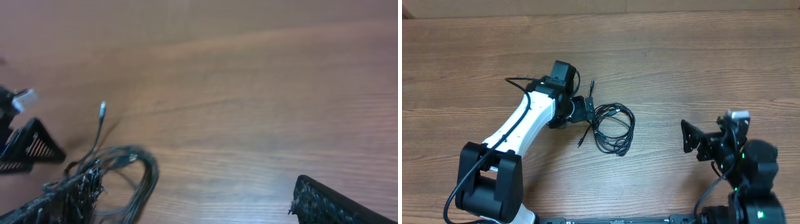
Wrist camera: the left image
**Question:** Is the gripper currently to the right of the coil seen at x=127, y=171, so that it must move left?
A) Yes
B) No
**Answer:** A) Yes

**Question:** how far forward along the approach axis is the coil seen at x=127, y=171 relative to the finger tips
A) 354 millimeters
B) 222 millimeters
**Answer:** B) 222 millimeters

